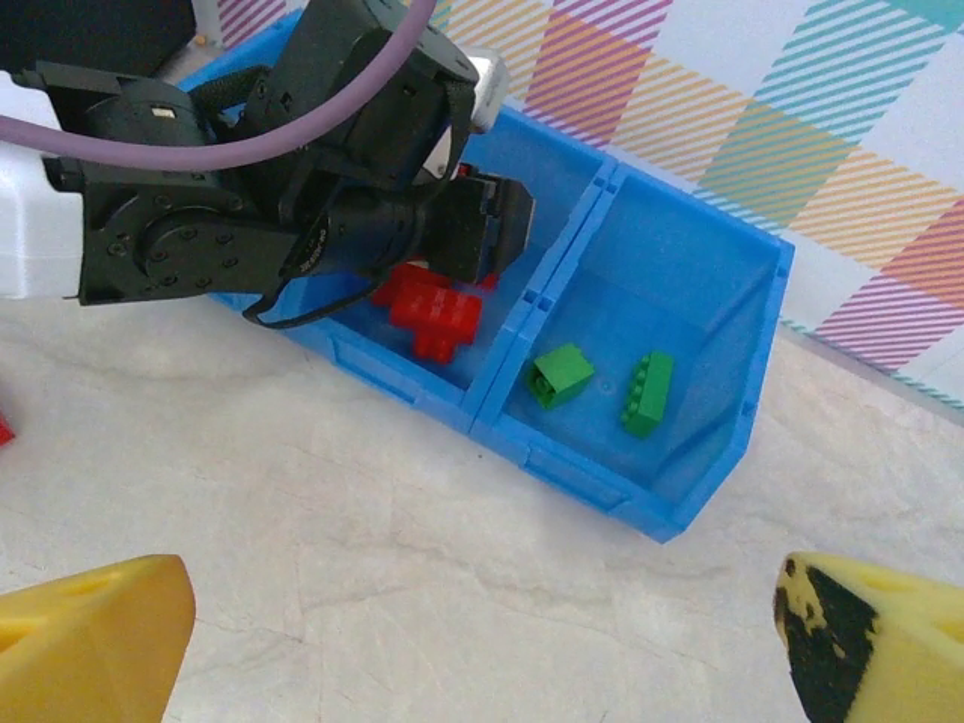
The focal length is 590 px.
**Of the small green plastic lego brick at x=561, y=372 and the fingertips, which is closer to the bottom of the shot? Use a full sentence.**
The fingertips are nearer the bottom of the shot than the small green plastic lego brick at x=561, y=372.

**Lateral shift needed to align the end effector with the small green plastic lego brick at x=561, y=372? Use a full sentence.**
Lining my fingers up with the small green plastic lego brick at x=561, y=372 takes a sideways move of 6 centimeters to the right.

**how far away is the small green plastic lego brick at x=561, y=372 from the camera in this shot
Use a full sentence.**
Seen from the camera, the small green plastic lego brick at x=561, y=372 lies at a depth of 45 centimeters.

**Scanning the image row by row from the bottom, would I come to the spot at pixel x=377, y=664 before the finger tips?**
Yes.

